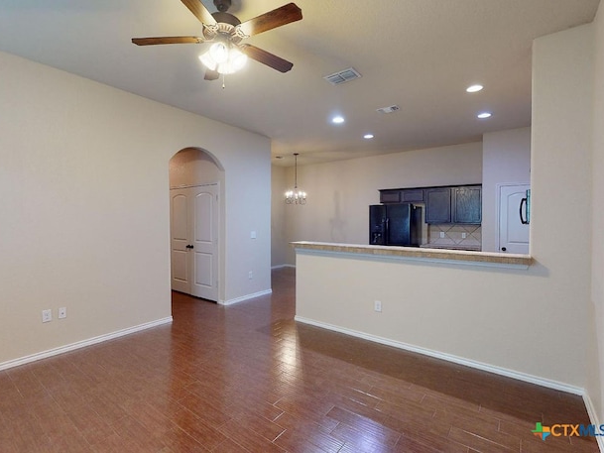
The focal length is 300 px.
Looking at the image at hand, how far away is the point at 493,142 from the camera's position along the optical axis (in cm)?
535

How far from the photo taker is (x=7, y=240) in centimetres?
289

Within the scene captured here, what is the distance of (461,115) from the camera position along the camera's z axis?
4.48 meters

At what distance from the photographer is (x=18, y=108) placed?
293cm

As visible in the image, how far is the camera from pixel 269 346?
3386 millimetres

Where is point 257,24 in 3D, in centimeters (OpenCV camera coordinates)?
(-29, -131, 195)

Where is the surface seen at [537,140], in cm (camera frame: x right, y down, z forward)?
(198, -72, 250)

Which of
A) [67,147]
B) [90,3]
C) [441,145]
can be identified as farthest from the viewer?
[441,145]

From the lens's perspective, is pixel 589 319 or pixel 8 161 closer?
pixel 589 319

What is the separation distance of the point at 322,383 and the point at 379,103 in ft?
11.3

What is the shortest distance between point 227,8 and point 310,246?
2.66 m

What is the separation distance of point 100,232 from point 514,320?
438 centimetres

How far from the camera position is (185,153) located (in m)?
5.58

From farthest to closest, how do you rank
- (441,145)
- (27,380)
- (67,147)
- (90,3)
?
(441,145) > (67,147) > (27,380) > (90,3)

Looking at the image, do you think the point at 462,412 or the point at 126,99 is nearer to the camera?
the point at 462,412

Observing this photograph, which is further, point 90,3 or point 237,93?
point 237,93

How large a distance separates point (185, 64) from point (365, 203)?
5398 millimetres

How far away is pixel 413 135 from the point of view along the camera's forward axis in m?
5.55

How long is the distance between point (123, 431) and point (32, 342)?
1.82 metres

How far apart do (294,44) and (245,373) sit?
3.03 metres

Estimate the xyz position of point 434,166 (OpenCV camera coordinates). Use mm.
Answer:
(2898, -1316, 6502)

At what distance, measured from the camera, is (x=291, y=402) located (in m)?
2.33

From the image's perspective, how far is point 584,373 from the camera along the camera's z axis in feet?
7.86
